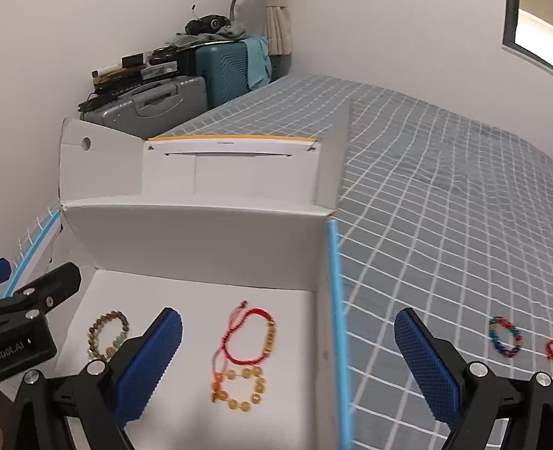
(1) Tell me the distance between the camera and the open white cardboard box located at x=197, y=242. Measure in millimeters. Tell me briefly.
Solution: Close to 282 mm.
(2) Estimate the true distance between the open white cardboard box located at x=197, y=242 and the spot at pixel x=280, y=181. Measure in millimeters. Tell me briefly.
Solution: approx 227 mm
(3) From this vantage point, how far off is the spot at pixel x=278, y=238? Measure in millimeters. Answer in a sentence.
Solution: It's 267 mm away.
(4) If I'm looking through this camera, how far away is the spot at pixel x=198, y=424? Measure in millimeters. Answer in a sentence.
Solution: The camera is 196 mm from the spot at pixel x=198, y=424.
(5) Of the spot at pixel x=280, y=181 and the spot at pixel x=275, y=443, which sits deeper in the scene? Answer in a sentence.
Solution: My answer is the spot at pixel x=280, y=181.
